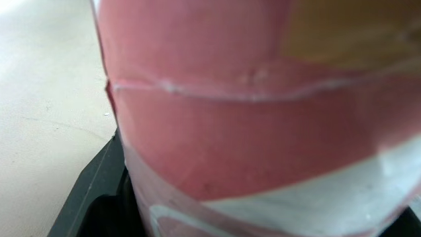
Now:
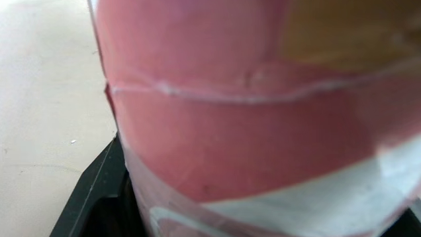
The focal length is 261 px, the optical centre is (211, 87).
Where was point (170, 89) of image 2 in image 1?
moved
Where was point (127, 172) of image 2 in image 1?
on the gripper
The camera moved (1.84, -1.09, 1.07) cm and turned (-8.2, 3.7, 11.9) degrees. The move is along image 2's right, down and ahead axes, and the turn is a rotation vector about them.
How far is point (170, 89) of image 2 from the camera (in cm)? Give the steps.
Same point in image 1: it moved, so can't triangulate
Estimated depth ≈ 8.2 cm
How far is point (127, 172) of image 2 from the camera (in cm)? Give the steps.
Same point in image 1: it moves with the camera, so can't triangulate
Estimated depth ≈ 6.2 cm
